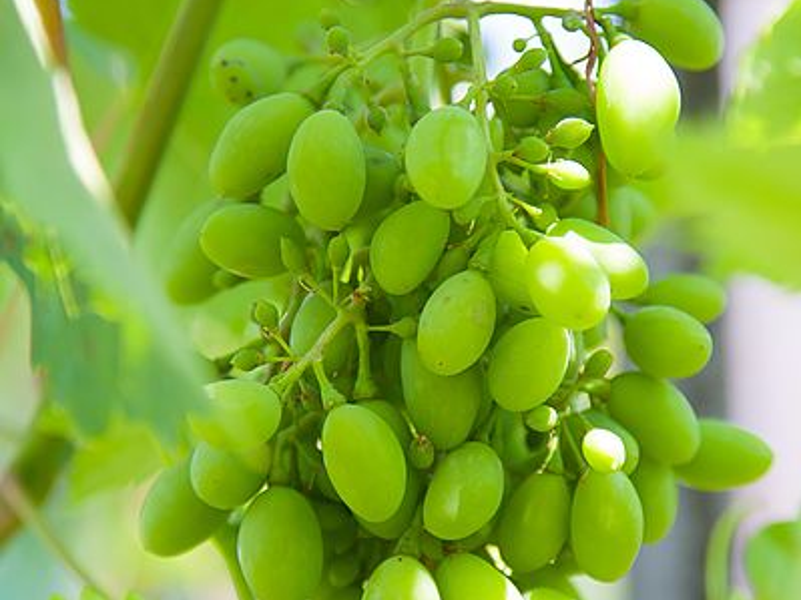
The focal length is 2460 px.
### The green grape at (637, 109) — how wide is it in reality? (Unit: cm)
1.5 cm

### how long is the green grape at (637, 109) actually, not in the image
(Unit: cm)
2.4 cm

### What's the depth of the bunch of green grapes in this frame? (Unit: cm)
44.3 cm

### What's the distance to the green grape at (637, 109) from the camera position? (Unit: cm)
44.1 cm

